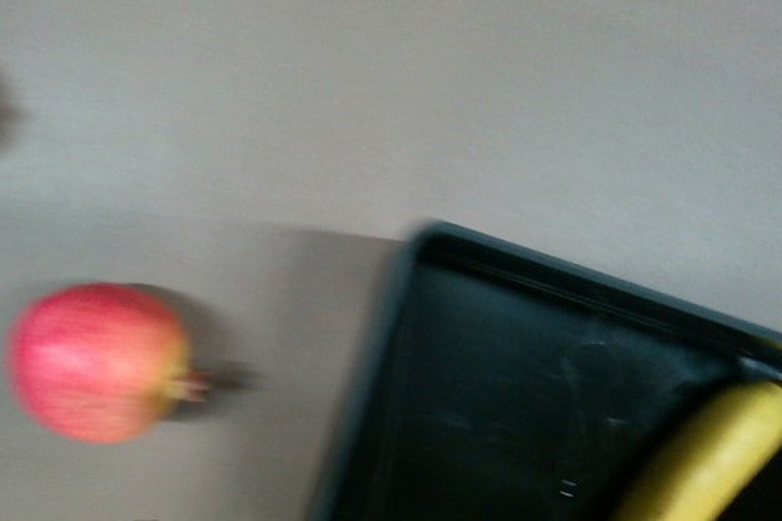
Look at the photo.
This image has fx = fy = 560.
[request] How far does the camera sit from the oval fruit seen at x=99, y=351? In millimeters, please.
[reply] It's about 238 millimeters away.
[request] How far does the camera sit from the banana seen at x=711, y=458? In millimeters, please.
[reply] It's about 305 millimeters away.
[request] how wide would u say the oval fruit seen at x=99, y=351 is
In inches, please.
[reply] Somewhere near 3.1 inches.
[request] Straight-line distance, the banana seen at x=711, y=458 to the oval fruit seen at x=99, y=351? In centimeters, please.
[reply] Estimated: 32.1 centimeters.
